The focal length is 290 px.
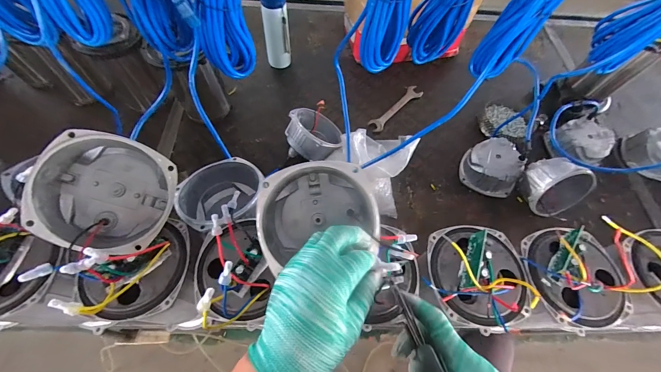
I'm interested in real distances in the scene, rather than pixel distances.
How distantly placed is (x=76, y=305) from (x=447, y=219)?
0.667 metres

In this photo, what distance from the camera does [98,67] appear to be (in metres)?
0.704

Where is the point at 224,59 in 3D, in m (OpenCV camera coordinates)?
(-0.165, -0.197, 0.450)

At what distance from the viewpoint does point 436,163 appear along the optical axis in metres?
0.757

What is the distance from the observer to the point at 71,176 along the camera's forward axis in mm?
363

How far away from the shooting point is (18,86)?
84.1 cm

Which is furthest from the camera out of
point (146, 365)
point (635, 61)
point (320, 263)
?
point (146, 365)

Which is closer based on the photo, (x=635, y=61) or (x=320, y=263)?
(x=320, y=263)

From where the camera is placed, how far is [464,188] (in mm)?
728

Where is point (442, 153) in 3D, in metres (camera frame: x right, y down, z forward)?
(0.303, -0.089, 0.779)

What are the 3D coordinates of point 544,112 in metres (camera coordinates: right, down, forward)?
(0.624, -0.213, 0.839)

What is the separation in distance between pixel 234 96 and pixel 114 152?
1.578 ft

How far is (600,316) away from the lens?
14.88 inches

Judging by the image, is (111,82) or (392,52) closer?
(392,52)

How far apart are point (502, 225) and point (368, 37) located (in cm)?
53.4

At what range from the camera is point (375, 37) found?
1.367ft

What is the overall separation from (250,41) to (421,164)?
497mm

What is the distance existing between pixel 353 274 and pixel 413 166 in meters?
0.534

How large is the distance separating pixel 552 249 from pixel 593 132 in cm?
52.4

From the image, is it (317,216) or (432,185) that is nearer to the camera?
(317,216)

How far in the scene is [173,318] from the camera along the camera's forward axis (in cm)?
41.9

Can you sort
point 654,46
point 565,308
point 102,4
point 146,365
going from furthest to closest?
1. point 146,365
2. point 654,46
3. point 102,4
4. point 565,308

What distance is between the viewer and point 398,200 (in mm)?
694
